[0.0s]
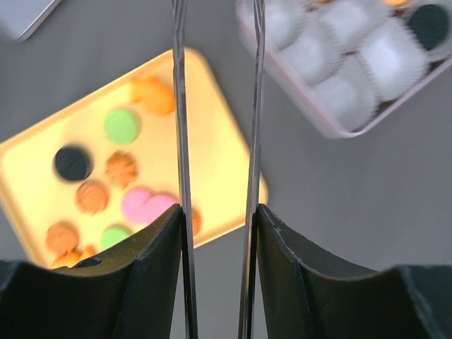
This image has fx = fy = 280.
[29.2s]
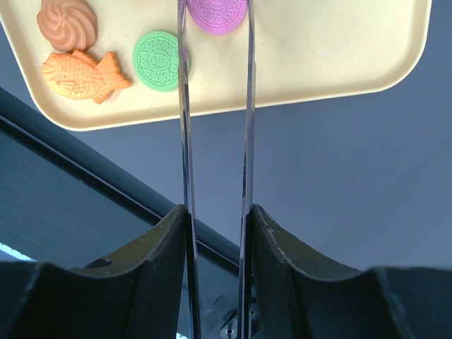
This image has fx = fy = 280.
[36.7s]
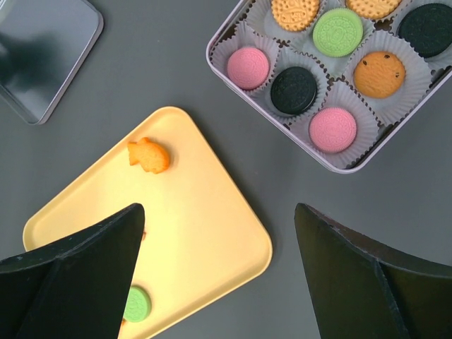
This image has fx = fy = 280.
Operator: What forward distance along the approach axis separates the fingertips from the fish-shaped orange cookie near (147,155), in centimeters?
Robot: about 14.5 cm
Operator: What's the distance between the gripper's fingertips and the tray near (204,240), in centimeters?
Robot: about 18.6 cm
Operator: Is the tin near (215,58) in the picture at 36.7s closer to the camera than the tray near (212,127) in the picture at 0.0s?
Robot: yep
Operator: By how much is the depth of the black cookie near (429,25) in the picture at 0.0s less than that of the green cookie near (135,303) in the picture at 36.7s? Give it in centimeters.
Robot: 5.4 cm
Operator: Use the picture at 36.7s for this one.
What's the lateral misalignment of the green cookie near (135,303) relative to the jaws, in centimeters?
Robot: 10.9 cm to the left
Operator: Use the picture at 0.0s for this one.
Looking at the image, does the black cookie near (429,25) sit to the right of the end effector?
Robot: yep
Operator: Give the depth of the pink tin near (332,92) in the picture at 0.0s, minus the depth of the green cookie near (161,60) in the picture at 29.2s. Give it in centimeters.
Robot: 8.0 cm
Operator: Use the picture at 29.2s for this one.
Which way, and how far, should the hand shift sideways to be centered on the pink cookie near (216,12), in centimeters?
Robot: 0.3 cm to the left
